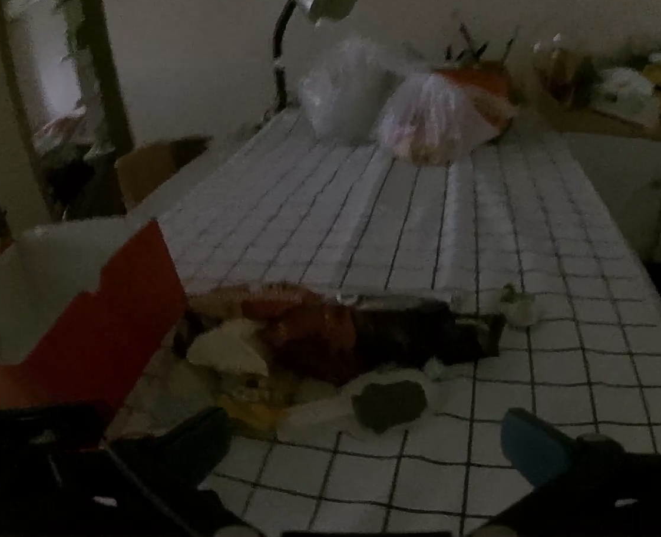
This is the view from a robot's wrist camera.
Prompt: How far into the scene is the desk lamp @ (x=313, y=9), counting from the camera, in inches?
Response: about 32.0 in

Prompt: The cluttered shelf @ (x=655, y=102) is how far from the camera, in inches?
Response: about 29.1 in

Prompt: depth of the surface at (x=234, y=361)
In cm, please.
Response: about 32.8 cm

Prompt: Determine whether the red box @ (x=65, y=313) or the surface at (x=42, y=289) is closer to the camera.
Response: the red box @ (x=65, y=313)

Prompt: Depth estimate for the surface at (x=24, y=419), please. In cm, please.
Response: about 11.9 cm

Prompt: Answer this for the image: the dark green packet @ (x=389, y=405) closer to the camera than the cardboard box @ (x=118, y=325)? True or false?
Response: true

